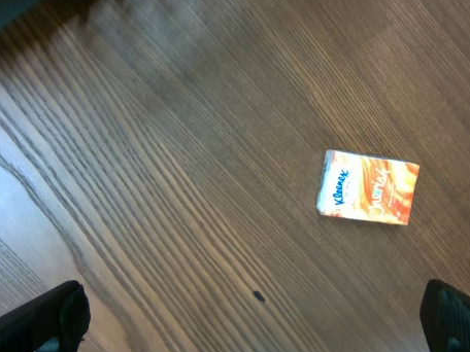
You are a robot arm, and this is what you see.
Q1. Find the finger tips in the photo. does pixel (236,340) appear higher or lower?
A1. lower

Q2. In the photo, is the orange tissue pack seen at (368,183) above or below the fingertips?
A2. above

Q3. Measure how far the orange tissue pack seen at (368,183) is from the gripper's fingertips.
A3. about 19.3 centimetres

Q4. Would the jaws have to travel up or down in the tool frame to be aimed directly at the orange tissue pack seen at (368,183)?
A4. down

